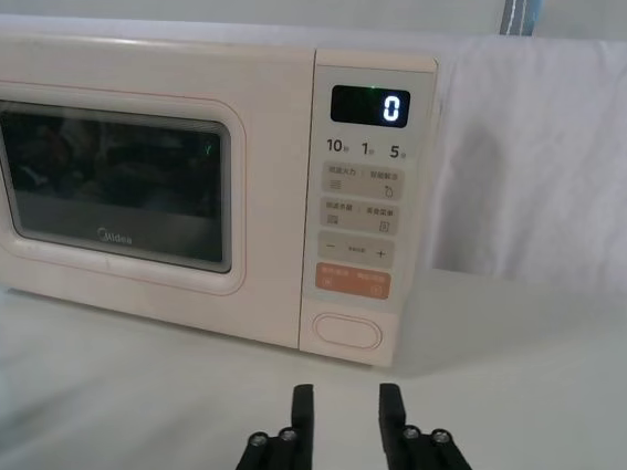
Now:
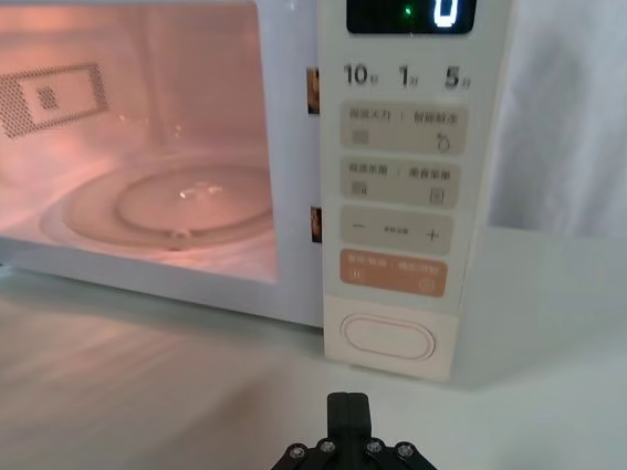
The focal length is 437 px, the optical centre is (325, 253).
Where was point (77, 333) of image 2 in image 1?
[95, 328]
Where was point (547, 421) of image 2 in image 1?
[461, 398]
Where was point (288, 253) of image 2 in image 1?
[277, 266]
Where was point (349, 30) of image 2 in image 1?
[332, 118]
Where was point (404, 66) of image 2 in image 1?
[365, 143]
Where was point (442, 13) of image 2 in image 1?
[389, 114]
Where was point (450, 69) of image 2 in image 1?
[393, 147]
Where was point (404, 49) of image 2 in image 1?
[365, 133]
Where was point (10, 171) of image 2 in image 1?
hidden
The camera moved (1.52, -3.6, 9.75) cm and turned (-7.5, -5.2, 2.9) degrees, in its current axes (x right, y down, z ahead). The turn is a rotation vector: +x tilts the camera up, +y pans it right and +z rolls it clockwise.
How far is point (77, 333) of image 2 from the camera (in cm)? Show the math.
Match in image 1: (95, 328)
Lens distortion: small
With the camera's turn undone = (95, 328) rotated by (7.5, 5.2, -2.9) degrees = (149, 278)
Parallax in x = 149 − 77 = 72 px
Pixels from centre = 149 − 325 = -176 px
Depth = (focal length × move right − pixels from centre × move ahead) ÷ parallax = (437 × 1.52 − (-176) × 9.75) ÷ 72 = (664.24 − (-1716)) ÷ 72 = 2380.24 ÷ 72 = 33.1 cm
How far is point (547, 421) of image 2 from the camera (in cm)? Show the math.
Match in image 1: (461, 398)
Lens distortion: small
With the camera's turn undone = (461, 398) rotated by (7.5, 5.2, -2.9) degrees = (506, 333)
Parallax in y = 333 − 421 = -88 px
Pixels from centre = 333 − 253 = 80 px
Depth = (focal length × move down − pixels from centre × move ahead) ÷ parallax = (437 × (-3.6) − 80 × 9.75) ÷ (-88) = (-1573.2 − 780) ÷ (-88) = -2353.2 ÷ (-88) = 26.7 cm
